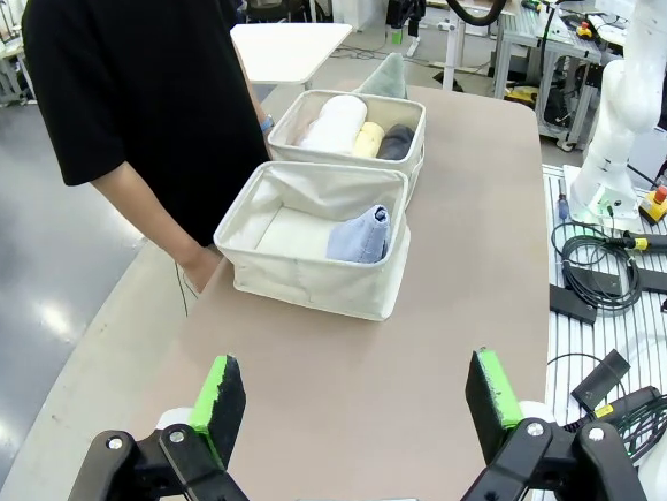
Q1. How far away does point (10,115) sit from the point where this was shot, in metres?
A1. 3.60 m.

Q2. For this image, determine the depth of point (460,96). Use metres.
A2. 1.12 m.

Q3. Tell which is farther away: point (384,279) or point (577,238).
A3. Point (577,238).

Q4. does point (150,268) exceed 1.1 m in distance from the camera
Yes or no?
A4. Yes.

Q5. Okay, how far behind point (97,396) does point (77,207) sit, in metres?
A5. 0.85 m.

